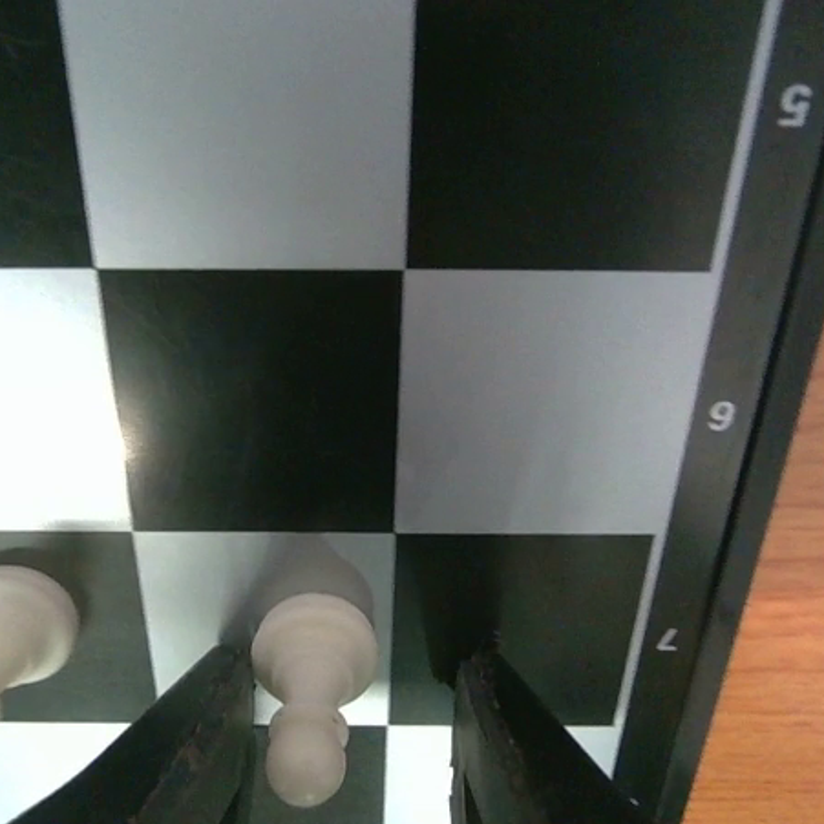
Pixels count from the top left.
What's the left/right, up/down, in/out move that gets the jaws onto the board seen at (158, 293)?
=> 0.8 inches to the left, 2.1 inches up and 0.1 inches forward in the gripper frame.
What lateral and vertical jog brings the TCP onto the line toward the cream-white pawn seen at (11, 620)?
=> That's 1.6 inches to the left and 0.6 inches up.
